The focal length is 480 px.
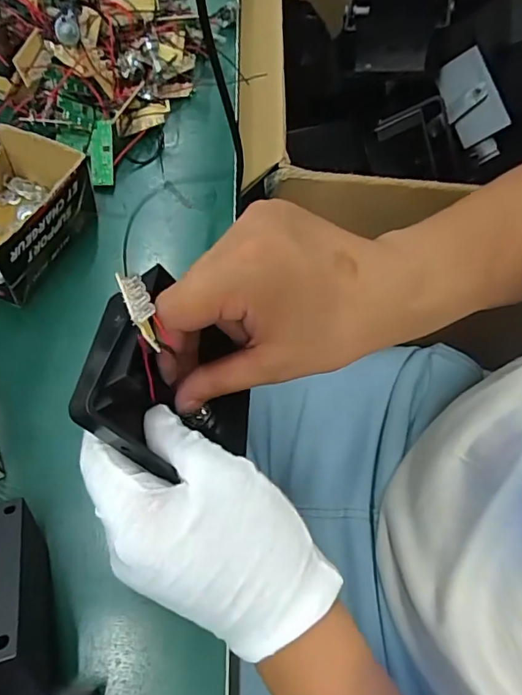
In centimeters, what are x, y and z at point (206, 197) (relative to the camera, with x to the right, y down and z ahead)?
(-4.6, -11.7, 39.4)

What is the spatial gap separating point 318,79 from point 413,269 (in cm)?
32.1

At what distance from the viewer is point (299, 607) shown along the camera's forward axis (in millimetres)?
198

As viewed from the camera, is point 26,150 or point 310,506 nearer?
point 26,150

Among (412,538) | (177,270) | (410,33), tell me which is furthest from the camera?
(410,33)

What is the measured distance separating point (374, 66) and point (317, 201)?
155 millimetres

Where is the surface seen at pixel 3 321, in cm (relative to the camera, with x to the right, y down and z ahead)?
(-17.7, -1.7, 31.3)

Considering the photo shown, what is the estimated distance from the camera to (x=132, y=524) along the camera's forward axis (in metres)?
0.189

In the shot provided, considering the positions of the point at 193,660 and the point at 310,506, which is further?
the point at 310,506

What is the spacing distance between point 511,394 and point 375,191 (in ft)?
0.654

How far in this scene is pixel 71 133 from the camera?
390mm

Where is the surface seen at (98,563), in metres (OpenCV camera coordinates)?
(-0.092, 0.123, 0.250)

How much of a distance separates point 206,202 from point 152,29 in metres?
0.163

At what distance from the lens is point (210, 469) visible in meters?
0.213

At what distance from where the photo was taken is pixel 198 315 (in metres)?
0.220

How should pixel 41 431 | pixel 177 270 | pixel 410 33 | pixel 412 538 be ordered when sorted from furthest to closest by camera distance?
pixel 410 33 > pixel 177 270 > pixel 412 538 > pixel 41 431

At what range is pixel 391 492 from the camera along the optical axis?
36.1 cm

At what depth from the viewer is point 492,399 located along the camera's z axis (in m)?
0.333

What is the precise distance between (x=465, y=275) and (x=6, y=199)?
0.321 m

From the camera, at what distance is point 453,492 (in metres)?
0.317

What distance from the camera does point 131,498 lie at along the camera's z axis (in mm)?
197

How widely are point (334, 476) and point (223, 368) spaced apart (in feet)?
0.720

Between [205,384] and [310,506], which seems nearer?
[205,384]
